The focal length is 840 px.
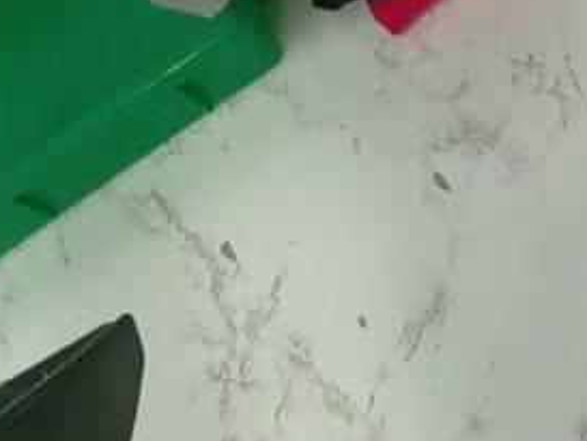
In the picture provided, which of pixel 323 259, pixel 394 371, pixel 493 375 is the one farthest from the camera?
pixel 323 259

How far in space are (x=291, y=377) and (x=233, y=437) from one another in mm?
45

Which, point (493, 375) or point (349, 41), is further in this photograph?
point (349, 41)

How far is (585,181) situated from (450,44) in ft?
0.35

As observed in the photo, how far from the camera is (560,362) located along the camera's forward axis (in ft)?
1.19

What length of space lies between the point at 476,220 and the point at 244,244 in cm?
13.4

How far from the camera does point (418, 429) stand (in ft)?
1.27

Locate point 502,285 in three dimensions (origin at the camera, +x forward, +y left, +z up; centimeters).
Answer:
(38.5, -9.8, -3.0)

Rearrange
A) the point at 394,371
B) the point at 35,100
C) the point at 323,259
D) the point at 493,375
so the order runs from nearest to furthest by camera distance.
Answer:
1. the point at 493,375
2. the point at 394,371
3. the point at 323,259
4. the point at 35,100

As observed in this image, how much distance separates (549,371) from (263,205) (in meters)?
0.18

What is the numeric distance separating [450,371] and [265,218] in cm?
13.8

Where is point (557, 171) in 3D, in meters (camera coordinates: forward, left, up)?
(0.385, -0.125, 0.023)

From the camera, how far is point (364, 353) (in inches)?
16.26

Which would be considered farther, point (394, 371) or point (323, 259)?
point (323, 259)

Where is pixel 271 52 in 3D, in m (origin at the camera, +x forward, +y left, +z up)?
(0.476, 0.011, 0.094)

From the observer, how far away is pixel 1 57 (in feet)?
2.04

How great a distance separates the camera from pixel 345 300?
0.43 metres

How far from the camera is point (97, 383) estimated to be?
131mm

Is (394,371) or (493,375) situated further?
(394,371)

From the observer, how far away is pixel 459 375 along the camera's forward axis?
0.39 m

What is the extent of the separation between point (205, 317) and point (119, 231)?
0.290 ft

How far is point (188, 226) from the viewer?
0.49 metres

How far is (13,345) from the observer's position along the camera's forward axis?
54.0 cm
